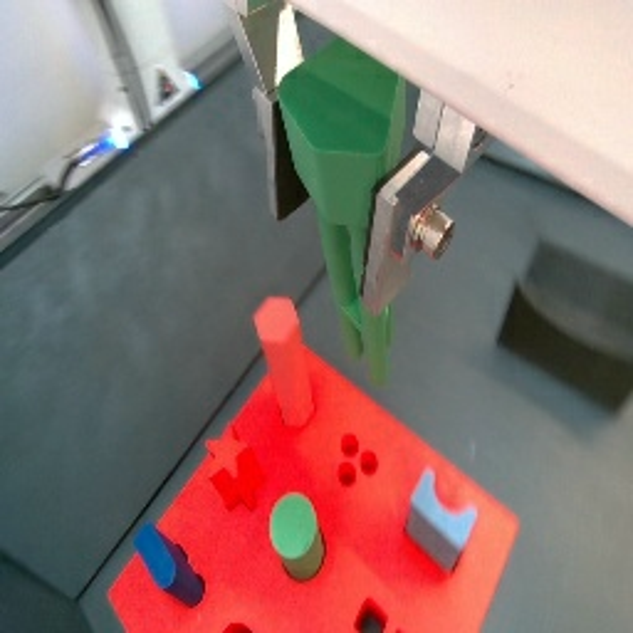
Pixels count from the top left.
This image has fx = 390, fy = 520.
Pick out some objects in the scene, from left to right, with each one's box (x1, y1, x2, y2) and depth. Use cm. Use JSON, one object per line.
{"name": "red peg board", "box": [109, 351, 519, 633], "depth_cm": 33.0}
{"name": "green cylinder", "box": [270, 492, 324, 581], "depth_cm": 26.1}
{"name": "light blue block", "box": [406, 467, 477, 571], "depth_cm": 25.0}
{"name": "black curved block", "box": [499, 245, 633, 408], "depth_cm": 42.0}

